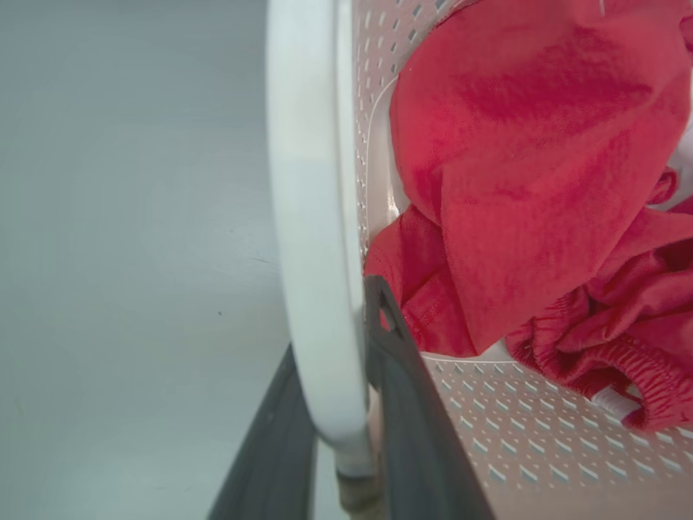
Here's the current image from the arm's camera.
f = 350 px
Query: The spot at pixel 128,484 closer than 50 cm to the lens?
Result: yes
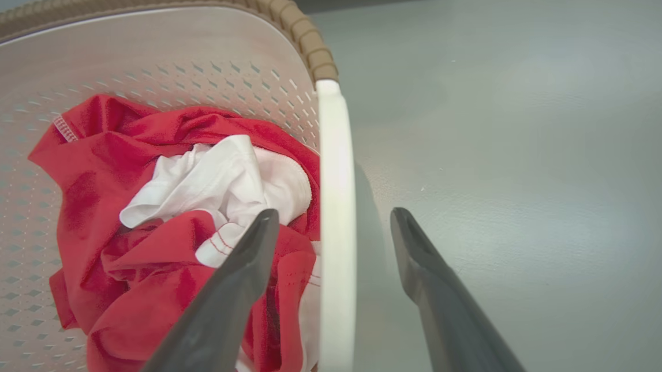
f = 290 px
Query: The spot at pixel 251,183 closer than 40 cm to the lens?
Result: yes
